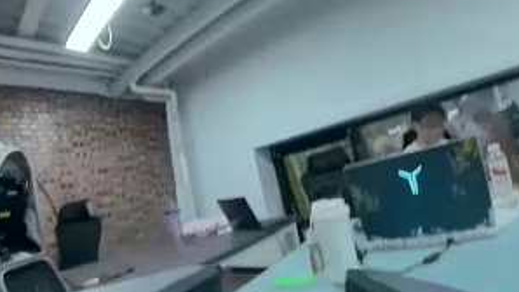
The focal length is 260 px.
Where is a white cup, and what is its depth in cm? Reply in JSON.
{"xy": [333, 235], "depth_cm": 50.4}
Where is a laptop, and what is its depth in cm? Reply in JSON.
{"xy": [424, 188], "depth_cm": 59.0}
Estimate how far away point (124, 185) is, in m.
2.332
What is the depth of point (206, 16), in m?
1.875
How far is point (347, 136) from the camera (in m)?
2.191
